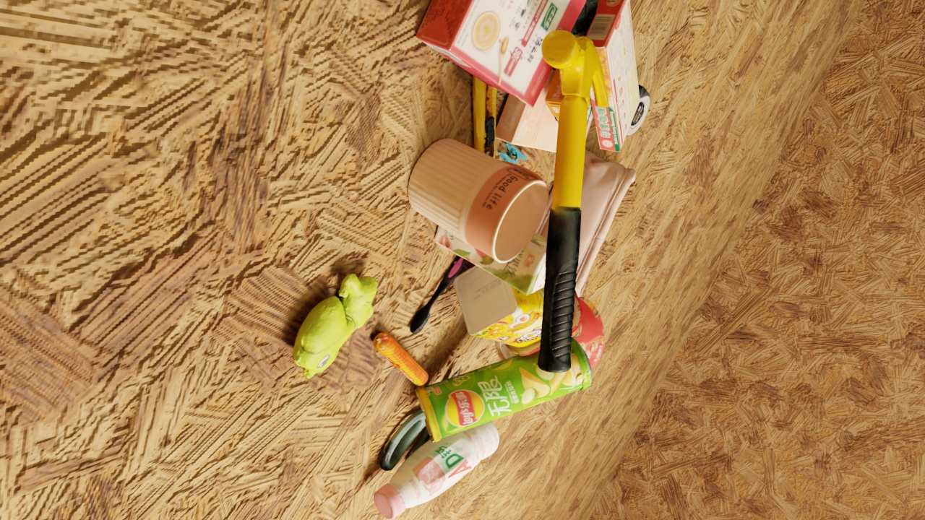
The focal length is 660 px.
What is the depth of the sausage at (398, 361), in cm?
75.3
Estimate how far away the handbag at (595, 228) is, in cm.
96.6
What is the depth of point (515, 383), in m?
0.806
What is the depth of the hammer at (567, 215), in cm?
60.3
